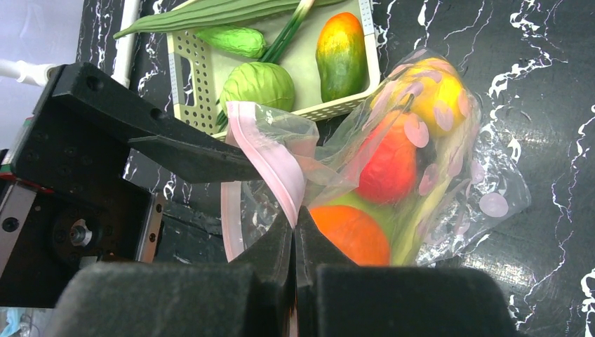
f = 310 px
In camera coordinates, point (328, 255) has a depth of three inches.
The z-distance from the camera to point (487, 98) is fourteen inches.
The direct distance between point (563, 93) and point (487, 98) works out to three inches.
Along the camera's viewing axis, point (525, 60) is thirteen inches out.
